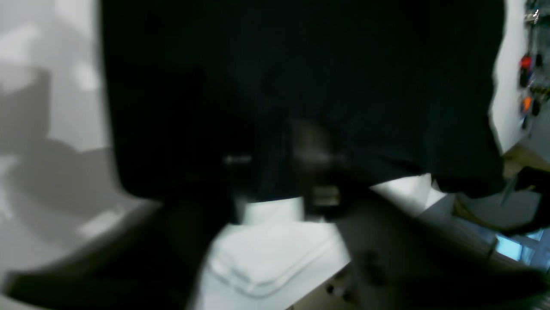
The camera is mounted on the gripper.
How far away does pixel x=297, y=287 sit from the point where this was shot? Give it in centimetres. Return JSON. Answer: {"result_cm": 28.6}
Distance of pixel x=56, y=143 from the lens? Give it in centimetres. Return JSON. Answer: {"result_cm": 13.1}
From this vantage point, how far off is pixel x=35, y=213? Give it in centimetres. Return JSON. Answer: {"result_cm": 13.4}
